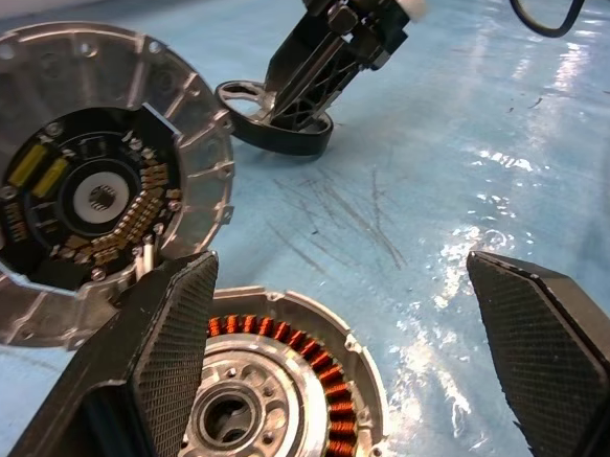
Which one is deeper in the image, the spot at pixel column 557, row 135 or the spot at pixel column 597, row 326?
(A) the spot at pixel column 597, row 326
(B) the spot at pixel column 557, row 135
B
Guess how far the spot at pixel column 338, row 80 is from the lens.
(A) 2.5 inches
(B) 9.3 inches
(C) 4.8 inches
B
I'd like the distance from the camera to the spot at pixel column 564, row 398.
(A) 11.3 inches
(B) 2.6 inches
(C) 5.5 inches
(D) 1.3 inches
B
